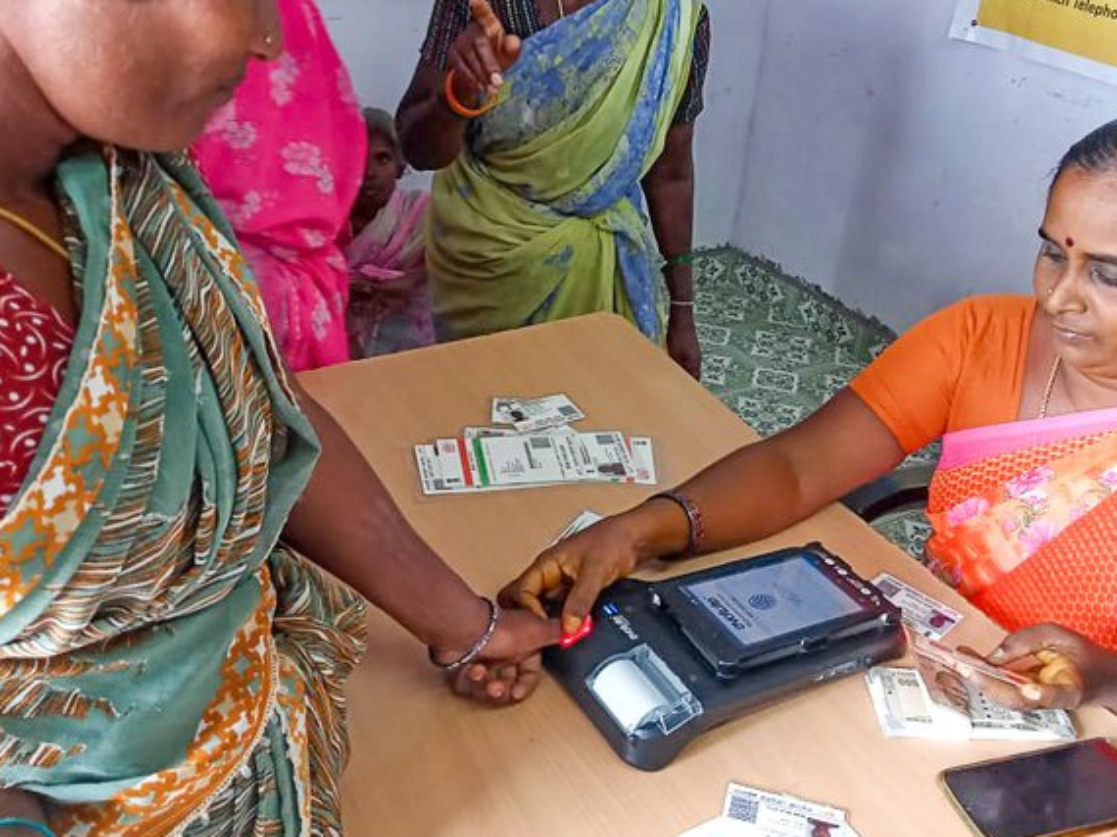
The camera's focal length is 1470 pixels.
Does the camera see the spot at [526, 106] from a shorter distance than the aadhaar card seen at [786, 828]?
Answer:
Nope.
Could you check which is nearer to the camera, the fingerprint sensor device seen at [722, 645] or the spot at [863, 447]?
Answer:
The fingerprint sensor device seen at [722, 645].
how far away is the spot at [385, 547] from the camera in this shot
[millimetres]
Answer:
Approx. 978 millimetres.
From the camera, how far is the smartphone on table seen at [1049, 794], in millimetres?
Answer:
Approx. 961 millimetres.
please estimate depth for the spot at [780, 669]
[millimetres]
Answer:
Approx. 1006 millimetres.
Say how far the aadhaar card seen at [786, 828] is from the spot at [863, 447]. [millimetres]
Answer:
Approx. 456 millimetres.
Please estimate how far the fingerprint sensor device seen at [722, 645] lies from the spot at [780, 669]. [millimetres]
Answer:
Approx. 45 millimetres.
